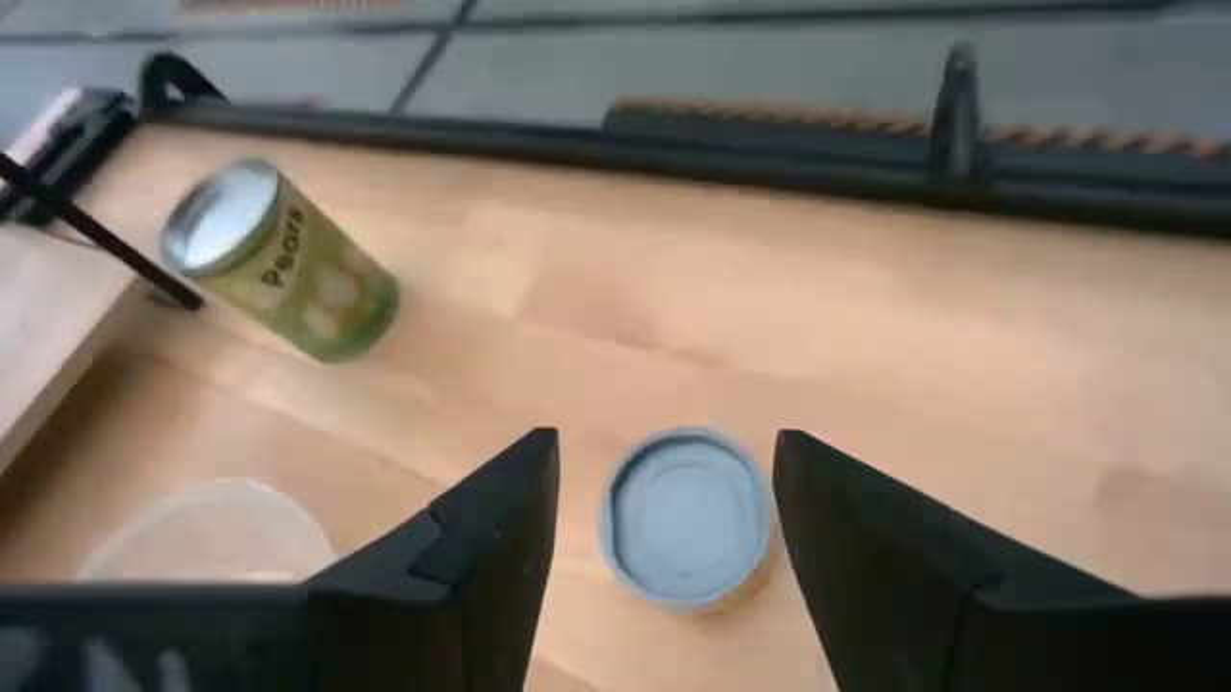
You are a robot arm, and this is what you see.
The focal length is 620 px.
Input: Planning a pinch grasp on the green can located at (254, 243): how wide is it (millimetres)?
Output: 62
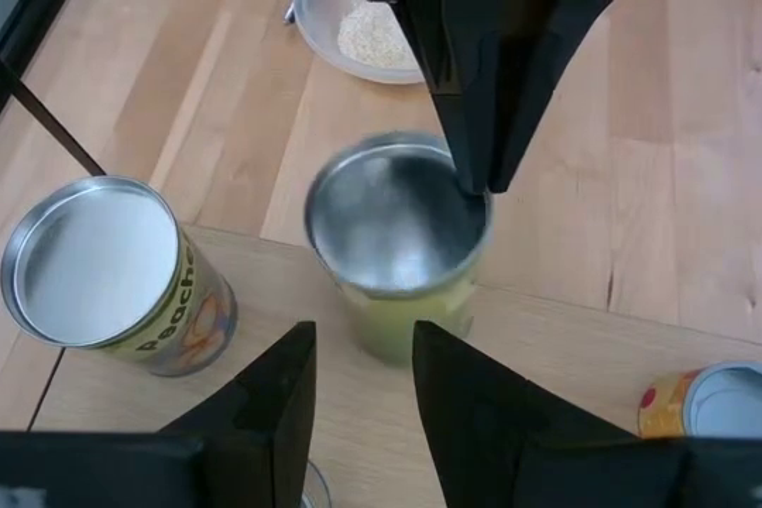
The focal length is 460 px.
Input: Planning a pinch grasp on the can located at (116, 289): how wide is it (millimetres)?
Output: 64
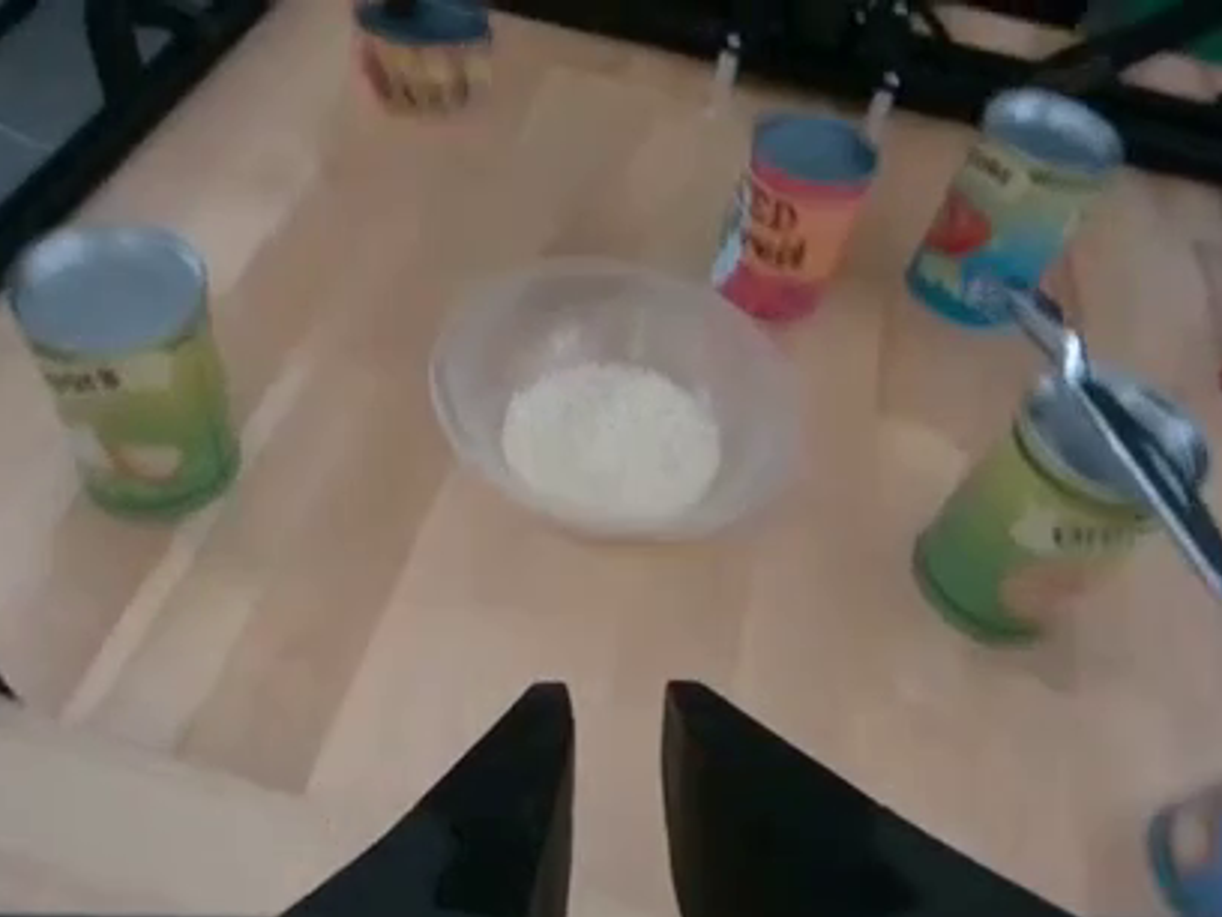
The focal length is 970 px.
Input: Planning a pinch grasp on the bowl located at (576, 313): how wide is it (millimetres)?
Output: 156
